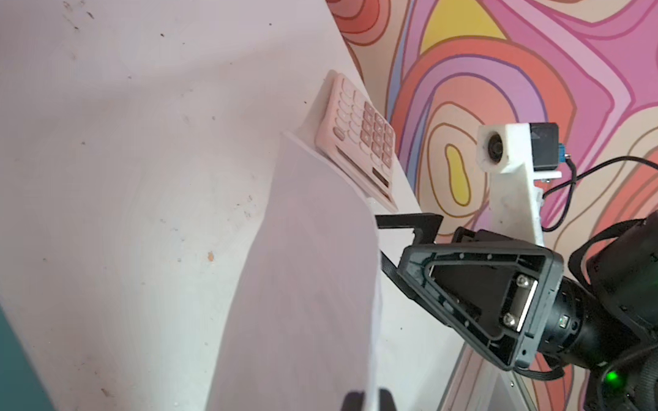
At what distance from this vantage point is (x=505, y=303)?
22.3 centimetres

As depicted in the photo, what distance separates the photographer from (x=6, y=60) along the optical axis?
10.90 inches

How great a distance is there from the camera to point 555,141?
0.268 meters

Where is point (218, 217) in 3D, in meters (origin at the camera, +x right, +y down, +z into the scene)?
(-0.093, 0.009, 0.361)

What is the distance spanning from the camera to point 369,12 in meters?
0.577

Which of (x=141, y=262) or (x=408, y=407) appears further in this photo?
(x=408, y=407)

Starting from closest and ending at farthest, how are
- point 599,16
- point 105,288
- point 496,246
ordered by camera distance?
point 496,246
point 105,288
point 599,16

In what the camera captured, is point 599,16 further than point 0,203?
Yes

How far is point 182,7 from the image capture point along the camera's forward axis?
377 millimetres

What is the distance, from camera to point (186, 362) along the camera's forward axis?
31.9 cm

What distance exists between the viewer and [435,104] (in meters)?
0.578

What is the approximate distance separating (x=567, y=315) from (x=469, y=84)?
347 millimetres

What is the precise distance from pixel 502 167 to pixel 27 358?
309 millimetres

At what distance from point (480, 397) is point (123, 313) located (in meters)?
0.511

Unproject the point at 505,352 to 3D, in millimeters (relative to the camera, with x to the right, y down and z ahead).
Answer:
(97, 74, 220)

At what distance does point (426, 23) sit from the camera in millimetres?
535

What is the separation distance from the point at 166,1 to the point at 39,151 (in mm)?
167

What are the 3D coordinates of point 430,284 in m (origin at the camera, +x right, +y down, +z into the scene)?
(0.056, 0.040, 0.220)

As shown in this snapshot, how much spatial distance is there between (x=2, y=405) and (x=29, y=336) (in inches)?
1.33

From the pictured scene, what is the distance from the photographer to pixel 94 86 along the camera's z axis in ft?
1.022

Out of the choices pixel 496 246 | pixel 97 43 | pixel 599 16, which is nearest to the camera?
pixel 496 246

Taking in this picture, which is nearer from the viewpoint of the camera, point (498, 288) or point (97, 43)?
point (498, 288)

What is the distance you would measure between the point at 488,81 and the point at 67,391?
0.517m
